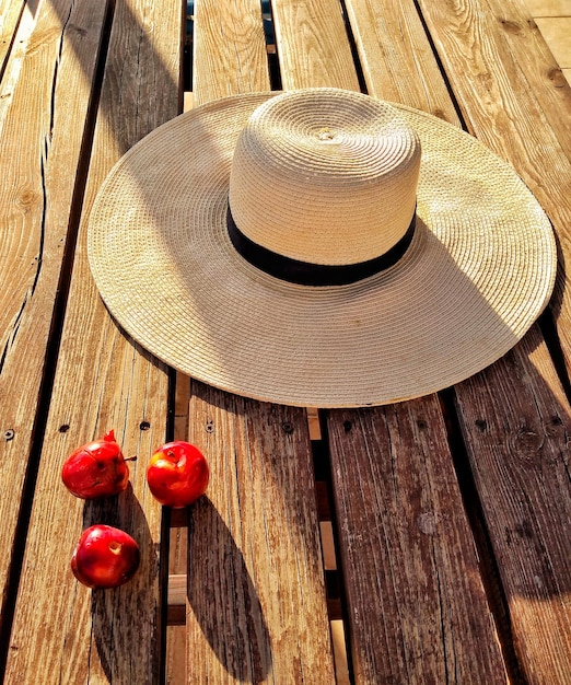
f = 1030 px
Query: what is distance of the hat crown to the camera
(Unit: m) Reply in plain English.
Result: From the look of it, the hat crown is 0.911 m from the camera.
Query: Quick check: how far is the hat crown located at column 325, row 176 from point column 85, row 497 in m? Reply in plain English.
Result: The distance of the hat crown located at column 325, row 176 from point column 85, row 497 is about 0.345 m.
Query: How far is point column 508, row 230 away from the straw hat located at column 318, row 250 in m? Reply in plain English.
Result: The vector from point column 508, row 230 to the straw hat located at column 318, row 250 has a length of 0.225 m.
